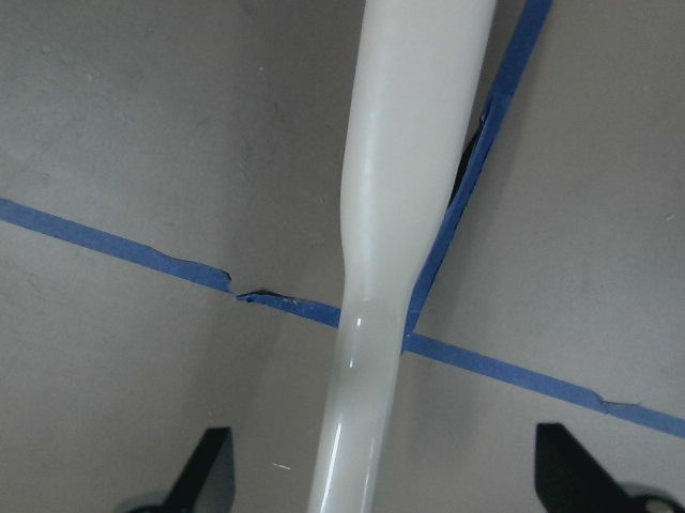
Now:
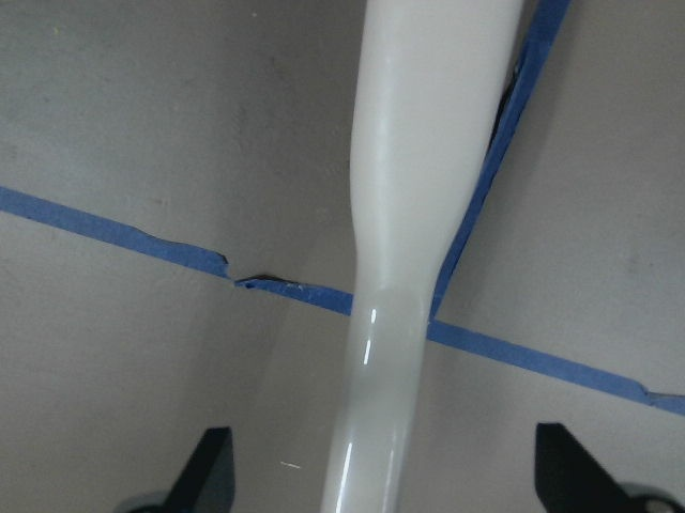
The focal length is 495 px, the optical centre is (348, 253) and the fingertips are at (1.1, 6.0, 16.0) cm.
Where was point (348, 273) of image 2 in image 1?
[337, 290]
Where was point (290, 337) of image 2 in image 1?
[285, 347]
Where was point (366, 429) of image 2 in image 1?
[350, 425]
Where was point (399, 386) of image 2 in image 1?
[380, 386]
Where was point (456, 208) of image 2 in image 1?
[431, 225]
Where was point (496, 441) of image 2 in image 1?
[469, 446]
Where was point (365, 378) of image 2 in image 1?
[350, 380]
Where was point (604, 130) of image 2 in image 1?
[558, 170]
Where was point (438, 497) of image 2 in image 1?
[416, 499]
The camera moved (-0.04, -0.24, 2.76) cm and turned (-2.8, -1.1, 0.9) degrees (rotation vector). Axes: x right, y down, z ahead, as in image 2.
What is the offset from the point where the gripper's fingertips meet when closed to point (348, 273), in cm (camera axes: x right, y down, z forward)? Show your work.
In image 1: (337, 290)
Lens distortion: small
Corrected for the turn = (337, 290) rotated by (2.8, 1.1, -0.9) degrees = (347, 266)
Disparity in y = 266 - 273 = -7 px, too small to triangulate
Depth ≈ 20.2 cm
Right of the camera = (x - centre x) · depth / focal length = (348 - 348) · 20.2 / 495 = 0.0 cm
Down from the camera = (y - centre y) · depth / focal length = (273 - 253) · 20.2 / 495 = 0.8 cm
Offset = (right, down, depth) - fingertips = (0.0, 0.8, 20.2) - (1.1, 6.0, 16.0) = (-1.1, -5.2, 4.2) cm
Between the fingers? no
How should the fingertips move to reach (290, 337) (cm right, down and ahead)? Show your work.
In image 1: (285, 347)
Lens distortion: small
Corrected for the turn = (285, 347) rotated by (2.8, 1.1, -0.9) degrees = (296, 323)
Disparity in y = 323 - 337 = -14 px
Pixels from centre = 323 - 253 = 70 px
Depth = (focal length · move down - pixels from centre · move ahead) / disparity = (495 · (-0.24) - 70 · 2.76) / (-14) = (-118.8 - 193.2) / (-14) = -312 / (-14) = 22.3 cm
Right of the camera = (x - centre x) · depth / focal length = (290 - 348) · 22.3 / 495 = -2.6 cm
Down from the camera = (y - centre y) · depth / focal length = (337 - 253) · 22.3 / 495 = 3.8 cm
Offset = (right, down, depth) - fingertips = (-2.6, 3.8, 22.3) - (1.1, 6.0, 16.0) = (-3.7, -2.2, 6.3) cm
Between the fingers? no
